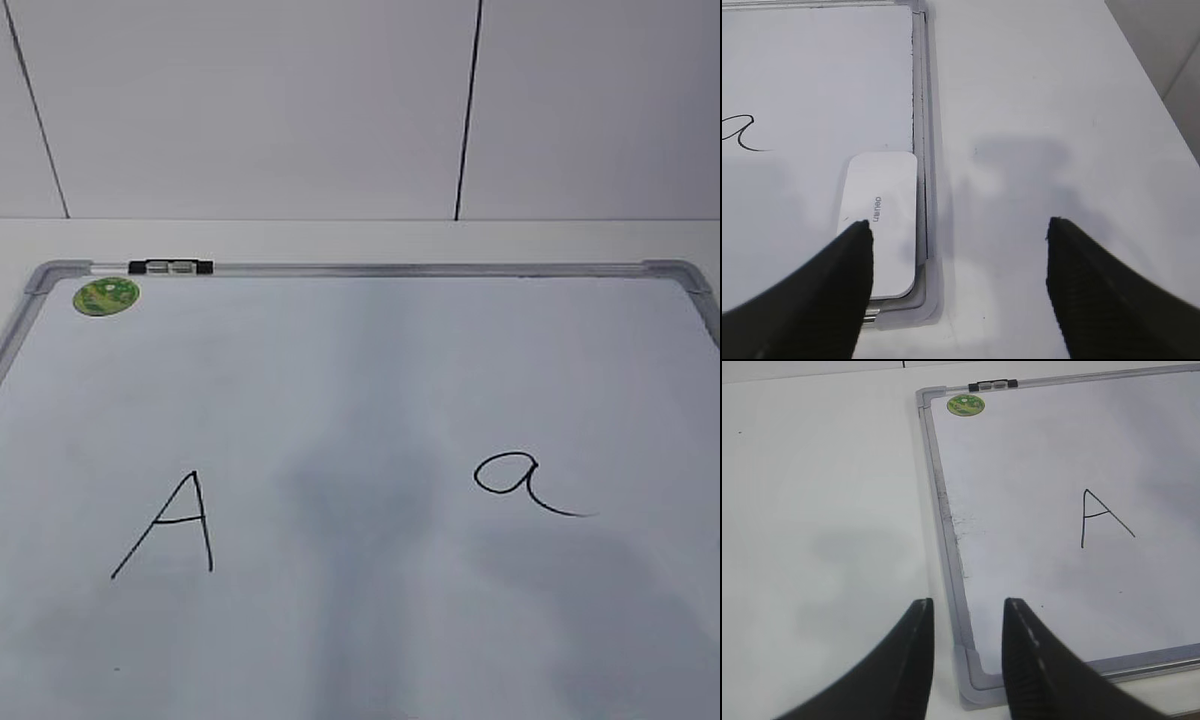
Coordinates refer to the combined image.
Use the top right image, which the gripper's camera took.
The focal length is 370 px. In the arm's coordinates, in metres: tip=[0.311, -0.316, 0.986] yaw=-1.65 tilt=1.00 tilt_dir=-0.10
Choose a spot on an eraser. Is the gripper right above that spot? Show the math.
Eraser: pixel (880, 219)
Spot straight below the gripper: (948, 335)
Offset right in the image: about -0.053 m
Offset up in the image: about 0.078 m
Image right, in the arm's axes = (cos(yaw), sin(yaw)) = (cos(-1.65), sin(-1.65)) = (-0.079, -0.997)
Image up, in the arm's axes = (-sin(yaw), cos(yaw)) = (0.997, -0.079)
Move = offset right * image right + offset up * image up = -0.053 * (-0.079, -0.997) + 0.078 * (0.997, -0.079) = (0.082, 0.047) m
Goal = tip + move = (0.311, -0.316) + (0.082, 0.047) = (0.393, -0.269) m
Distance to move = sqrt(0.082^2 + 0.047^2) = 0.095 m
Lined up (within 0.02 m)? 0.095 >= 0.02, so no
